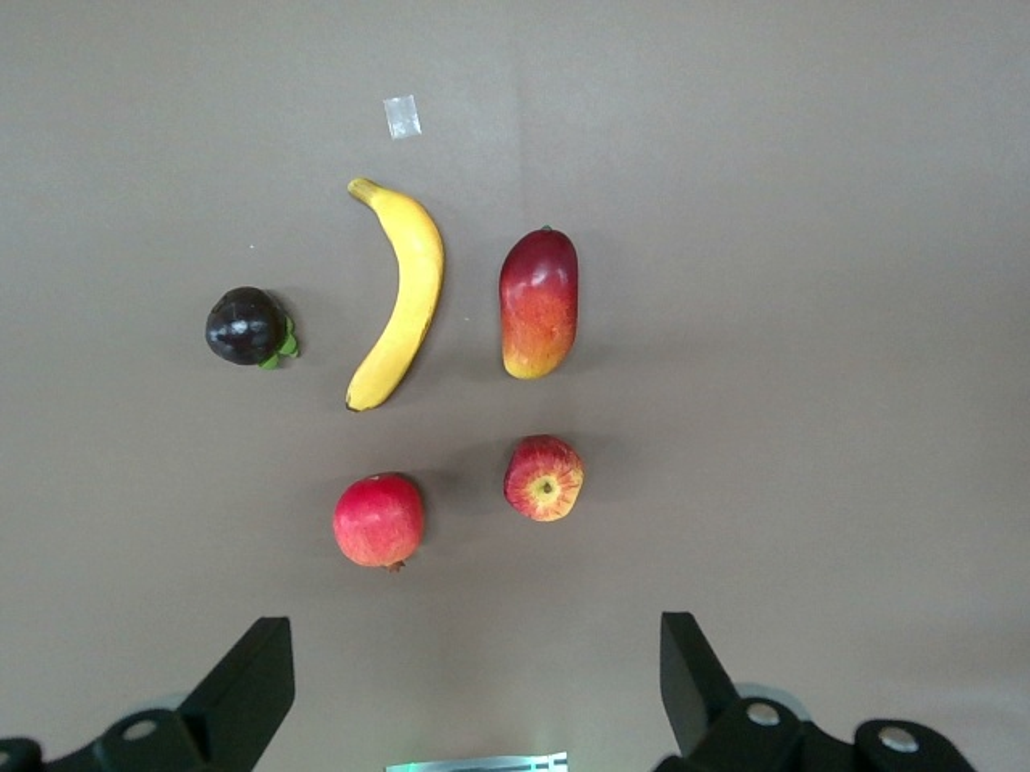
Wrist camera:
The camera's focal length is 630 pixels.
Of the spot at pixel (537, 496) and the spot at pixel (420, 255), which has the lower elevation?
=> The spot at pixel (420, 255) is lower.
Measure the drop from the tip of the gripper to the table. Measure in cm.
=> I'd estimate 39.5 cm.
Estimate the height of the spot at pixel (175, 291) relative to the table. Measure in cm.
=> It's 0.0 cm up.
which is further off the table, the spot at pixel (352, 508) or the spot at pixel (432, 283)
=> The spot at pixel (352, 508) is higher.
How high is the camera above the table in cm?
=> The camera is at 53.6 cm.
